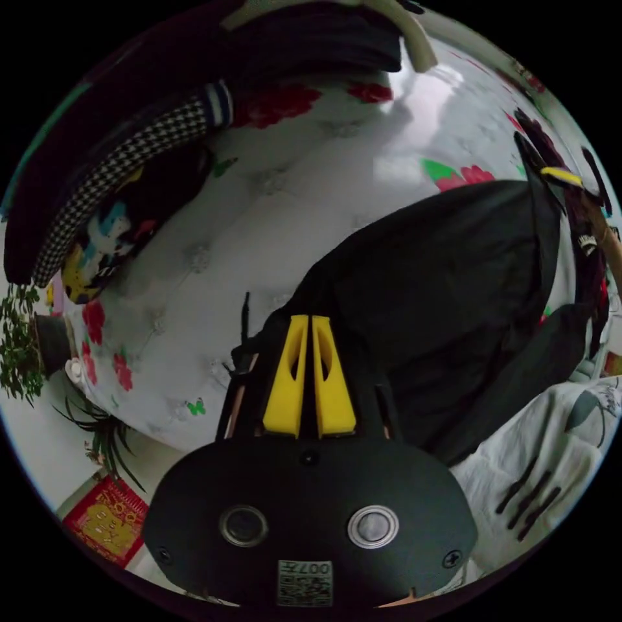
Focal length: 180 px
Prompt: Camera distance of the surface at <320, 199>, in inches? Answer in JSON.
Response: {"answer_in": 8.3}

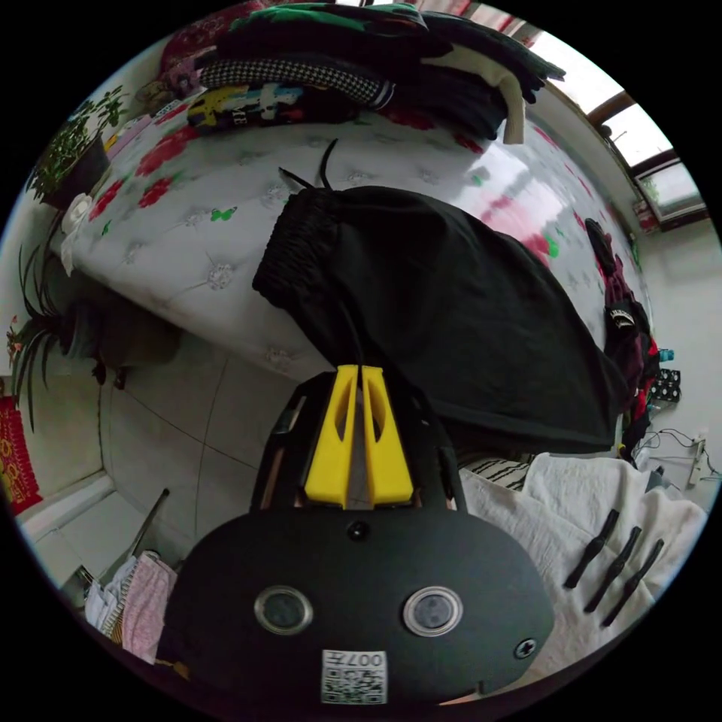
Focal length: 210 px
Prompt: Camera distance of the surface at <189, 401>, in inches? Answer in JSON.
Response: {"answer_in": 43.2}

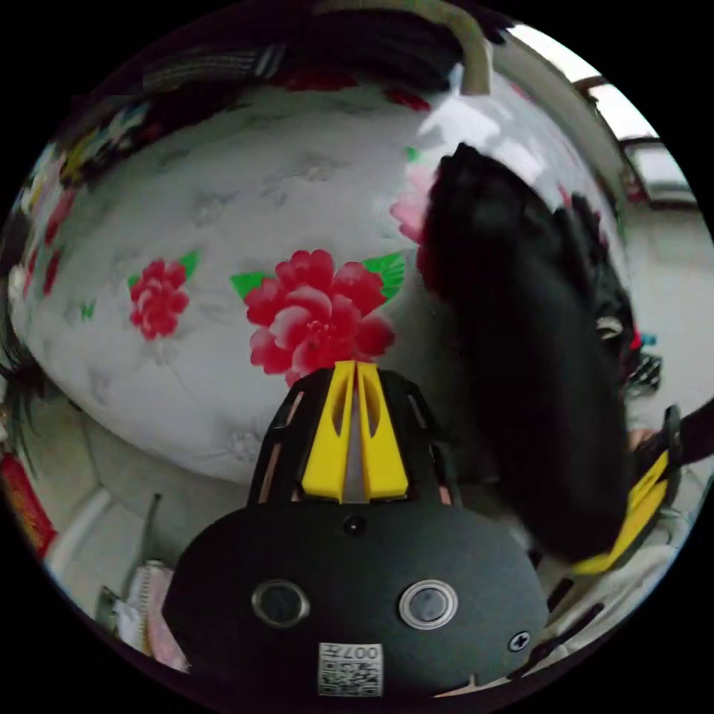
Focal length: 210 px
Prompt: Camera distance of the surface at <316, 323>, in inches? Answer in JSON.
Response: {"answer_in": 8.0}

